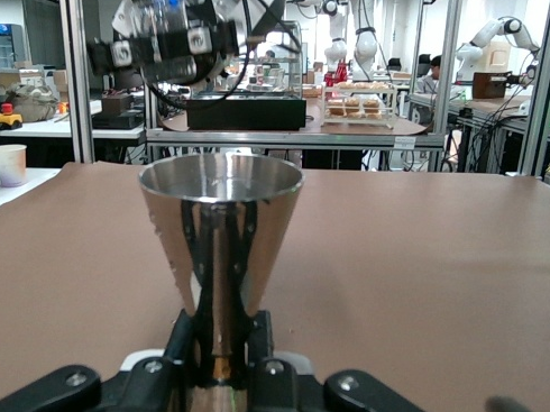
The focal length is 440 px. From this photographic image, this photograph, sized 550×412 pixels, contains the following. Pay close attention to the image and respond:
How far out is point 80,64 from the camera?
1031 mm

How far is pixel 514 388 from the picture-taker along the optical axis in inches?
16.02

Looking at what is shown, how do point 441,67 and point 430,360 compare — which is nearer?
point 430,360

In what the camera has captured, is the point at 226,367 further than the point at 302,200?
No

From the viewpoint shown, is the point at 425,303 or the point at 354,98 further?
the point at 354,98

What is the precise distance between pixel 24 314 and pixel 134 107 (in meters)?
1.581

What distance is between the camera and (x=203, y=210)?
10.1 centimetres

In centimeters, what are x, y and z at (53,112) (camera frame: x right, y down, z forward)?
(-107.1, -45.0, 202.0)

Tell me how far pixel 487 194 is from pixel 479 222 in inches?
7.73

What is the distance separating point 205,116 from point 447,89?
3.100 feet

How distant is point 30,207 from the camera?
2.679ft

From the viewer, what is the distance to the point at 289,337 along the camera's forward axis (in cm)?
46.5

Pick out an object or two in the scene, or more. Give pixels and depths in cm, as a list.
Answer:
- cup (221, 231): 10.4 cm

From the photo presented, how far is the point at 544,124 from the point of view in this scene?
3.586 feet

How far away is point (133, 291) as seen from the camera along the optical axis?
1.765 feet

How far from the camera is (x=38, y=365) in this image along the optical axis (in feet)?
1.323

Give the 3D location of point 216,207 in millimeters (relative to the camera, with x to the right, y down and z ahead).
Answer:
(-14, 0, 101)

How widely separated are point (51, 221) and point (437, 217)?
705mm
